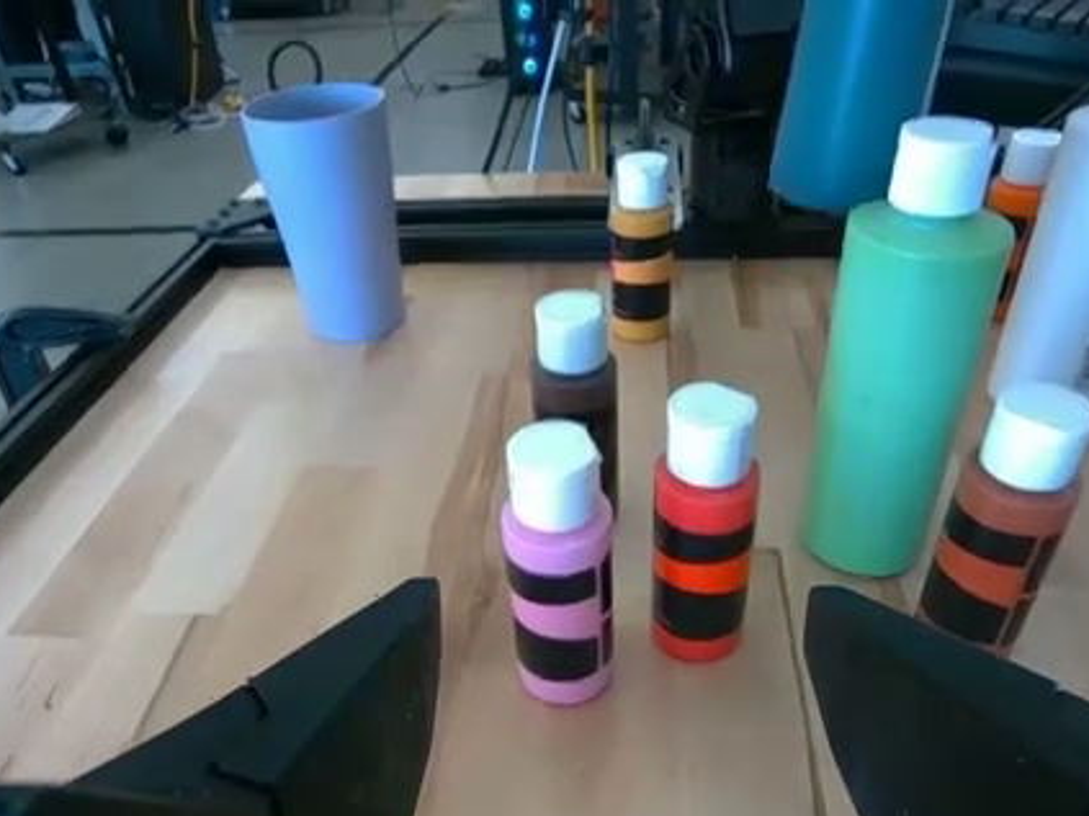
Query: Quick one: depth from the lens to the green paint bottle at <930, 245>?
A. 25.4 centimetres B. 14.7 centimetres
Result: A
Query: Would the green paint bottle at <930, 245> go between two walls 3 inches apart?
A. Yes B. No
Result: A
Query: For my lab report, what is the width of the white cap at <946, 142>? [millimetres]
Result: 26 millimetres
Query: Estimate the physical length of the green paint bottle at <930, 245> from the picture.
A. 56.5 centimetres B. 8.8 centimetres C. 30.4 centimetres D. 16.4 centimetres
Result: D
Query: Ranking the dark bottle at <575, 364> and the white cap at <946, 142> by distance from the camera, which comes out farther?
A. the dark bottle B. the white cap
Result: A
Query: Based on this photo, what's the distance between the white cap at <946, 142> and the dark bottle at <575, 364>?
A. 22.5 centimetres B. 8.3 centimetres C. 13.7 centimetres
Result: C
